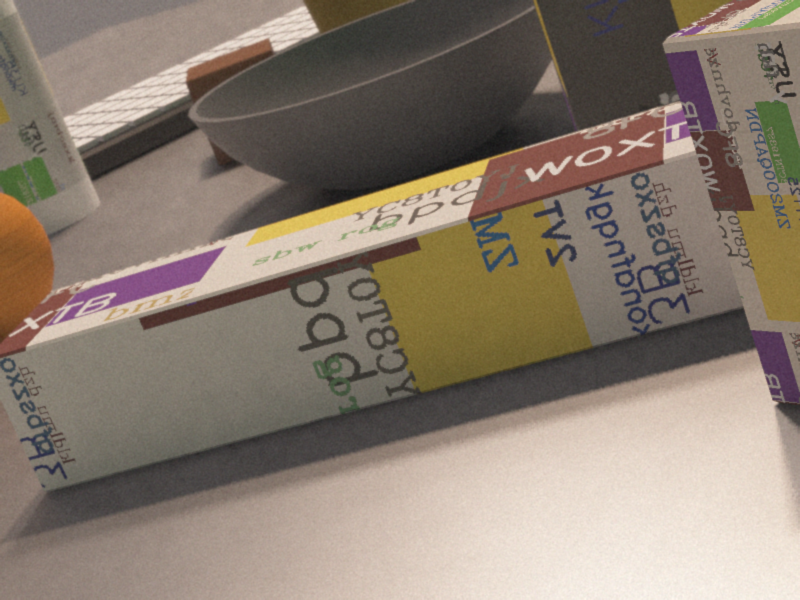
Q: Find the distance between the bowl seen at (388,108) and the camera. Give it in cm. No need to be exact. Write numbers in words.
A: fifty-three centimetres
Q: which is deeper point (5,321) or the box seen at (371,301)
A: point (5,321)
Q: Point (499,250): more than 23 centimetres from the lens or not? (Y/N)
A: Y
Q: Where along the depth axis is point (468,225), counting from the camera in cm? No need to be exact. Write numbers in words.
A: thirty-six centimetres
